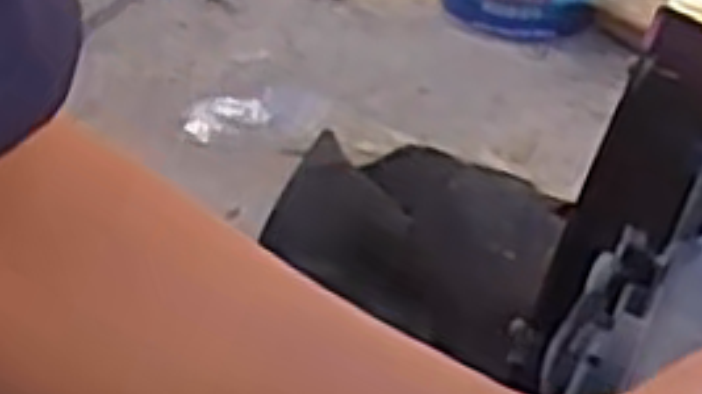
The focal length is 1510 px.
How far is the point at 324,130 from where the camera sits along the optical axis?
1.199m

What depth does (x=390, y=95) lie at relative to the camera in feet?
4.383

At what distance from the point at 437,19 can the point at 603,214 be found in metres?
0.690

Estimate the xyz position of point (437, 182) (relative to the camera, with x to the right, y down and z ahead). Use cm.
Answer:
(6.5, -1.1, 115.4)

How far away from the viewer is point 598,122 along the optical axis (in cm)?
132.2

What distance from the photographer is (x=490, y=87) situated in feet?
4.392

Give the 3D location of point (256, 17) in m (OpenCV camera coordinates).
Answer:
(-0.089, -0.169, 1.413)

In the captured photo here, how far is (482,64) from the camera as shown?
1.380m

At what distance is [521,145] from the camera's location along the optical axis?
4.089 ft

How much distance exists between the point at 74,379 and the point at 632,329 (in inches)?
11.63

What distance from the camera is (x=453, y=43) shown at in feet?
4.643

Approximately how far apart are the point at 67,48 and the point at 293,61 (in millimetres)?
999

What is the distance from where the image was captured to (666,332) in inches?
25.88

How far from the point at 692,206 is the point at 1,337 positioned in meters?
0.395

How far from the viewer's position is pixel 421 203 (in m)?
1.135

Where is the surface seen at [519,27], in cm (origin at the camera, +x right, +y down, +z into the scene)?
(15.5, -15.8, 141.7)
